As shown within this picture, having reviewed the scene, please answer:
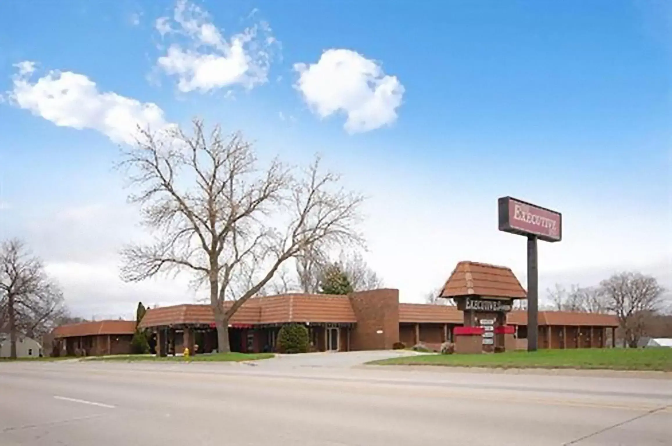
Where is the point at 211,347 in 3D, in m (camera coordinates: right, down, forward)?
(-9.44, 9.45, 54.12)

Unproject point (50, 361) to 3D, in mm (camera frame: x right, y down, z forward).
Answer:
(-22174, 10771, 55344)

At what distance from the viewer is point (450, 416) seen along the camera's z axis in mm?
11109

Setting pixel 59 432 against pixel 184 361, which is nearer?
pixel 59 432

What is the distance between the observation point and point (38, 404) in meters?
15.7

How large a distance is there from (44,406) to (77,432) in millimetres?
4553

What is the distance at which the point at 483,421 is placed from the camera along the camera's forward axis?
34.3 feet

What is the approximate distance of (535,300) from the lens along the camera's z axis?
29.5 m

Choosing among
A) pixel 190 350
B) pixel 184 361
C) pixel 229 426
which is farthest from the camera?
pixel 190 350

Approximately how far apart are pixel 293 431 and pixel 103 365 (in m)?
28.9

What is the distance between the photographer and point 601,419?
1042 cm

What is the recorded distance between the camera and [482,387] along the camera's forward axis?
1616 centimetres

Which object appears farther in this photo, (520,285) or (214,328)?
(214,328)

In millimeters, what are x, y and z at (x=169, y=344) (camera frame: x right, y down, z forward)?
(-13054, 9528, 55875)

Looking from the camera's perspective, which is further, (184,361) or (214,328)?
(214,328)

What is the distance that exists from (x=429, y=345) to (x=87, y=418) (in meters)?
40.0

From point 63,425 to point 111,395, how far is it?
16.5 ft

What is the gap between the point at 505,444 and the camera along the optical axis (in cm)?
867

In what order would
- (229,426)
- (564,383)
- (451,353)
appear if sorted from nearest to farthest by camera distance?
(229,426) → (564,383) → (451,353)

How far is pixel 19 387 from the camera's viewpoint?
20828mm

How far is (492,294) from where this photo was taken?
3156 cm

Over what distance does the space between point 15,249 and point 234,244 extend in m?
41.4

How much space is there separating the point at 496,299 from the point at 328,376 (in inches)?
495
